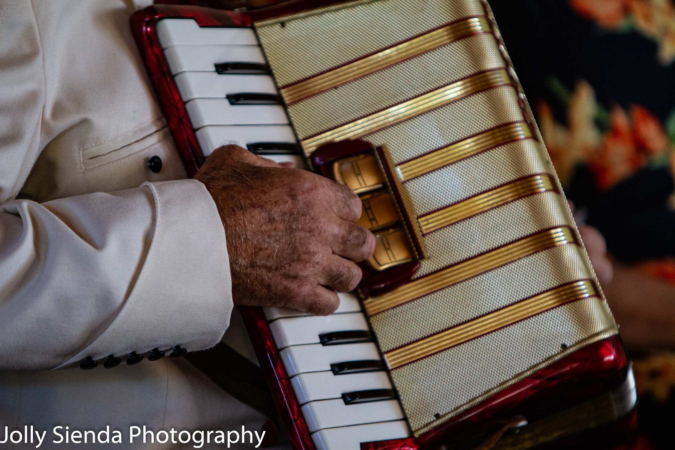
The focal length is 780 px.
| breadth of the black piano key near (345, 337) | 0.9 cm |
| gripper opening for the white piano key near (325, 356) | 1.8 cm |
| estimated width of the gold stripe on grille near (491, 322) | 1.3 cm |
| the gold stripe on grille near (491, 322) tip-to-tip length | 16.4 cm |
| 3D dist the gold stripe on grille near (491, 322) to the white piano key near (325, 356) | 12.7 cm |
